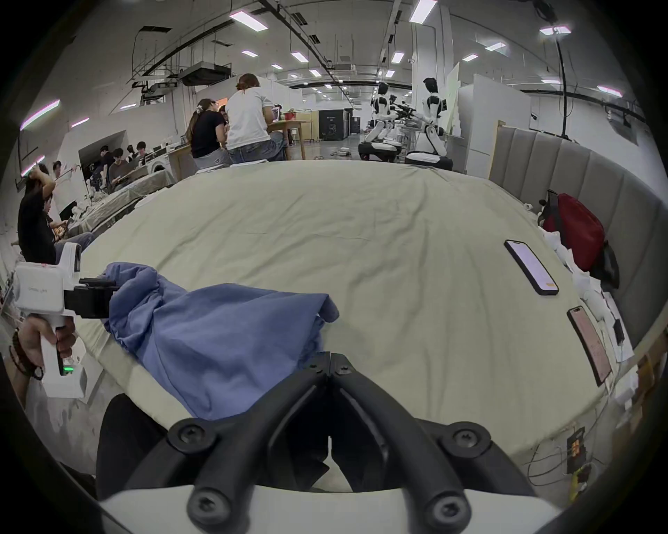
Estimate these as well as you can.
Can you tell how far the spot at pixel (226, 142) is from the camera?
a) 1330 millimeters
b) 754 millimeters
a
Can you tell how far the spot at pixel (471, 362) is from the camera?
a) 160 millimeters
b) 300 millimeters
a
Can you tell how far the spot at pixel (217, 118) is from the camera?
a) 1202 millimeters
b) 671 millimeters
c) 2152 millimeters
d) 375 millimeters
a
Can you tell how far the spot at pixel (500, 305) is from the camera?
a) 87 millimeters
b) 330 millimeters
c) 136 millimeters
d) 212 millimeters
d
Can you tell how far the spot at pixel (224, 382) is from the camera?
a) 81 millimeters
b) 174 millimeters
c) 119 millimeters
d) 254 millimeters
c
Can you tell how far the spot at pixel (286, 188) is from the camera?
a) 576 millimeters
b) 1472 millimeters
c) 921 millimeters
a
